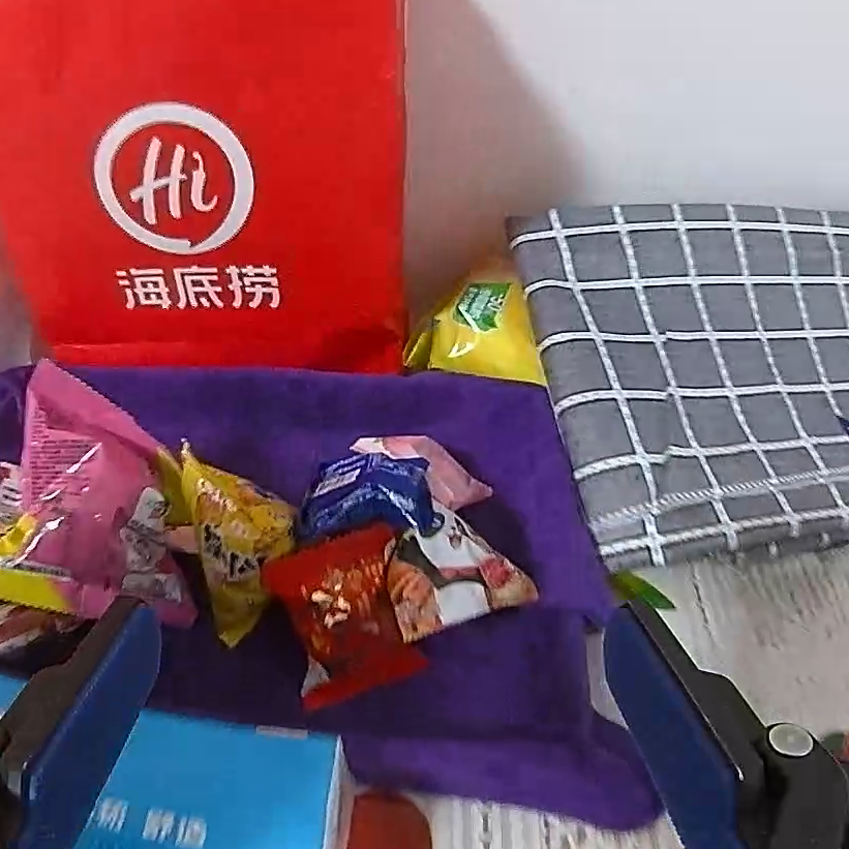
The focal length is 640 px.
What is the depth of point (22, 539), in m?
0.252
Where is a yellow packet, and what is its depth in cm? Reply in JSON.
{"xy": [246, 526], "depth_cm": 23.7}
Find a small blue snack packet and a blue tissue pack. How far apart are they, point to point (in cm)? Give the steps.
Small blue snack packet: at (356, 489), depth ≈ 25.7 cm
Blue tissue pack: at (212, 844), depth ≈ 16.6 cm
Difference in the image plane ≈ 11.5 cm
Depth difference = 25.7 - 16.6 = 9.1 cm
Total distance = √(difference in the image plane² + depth difference²) = √(11.5² + 9.1²) = 14.7 cm
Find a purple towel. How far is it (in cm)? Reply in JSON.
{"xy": [499, 718], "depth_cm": 24.8}
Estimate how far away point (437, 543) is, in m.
0.259
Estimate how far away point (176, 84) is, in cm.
24.8
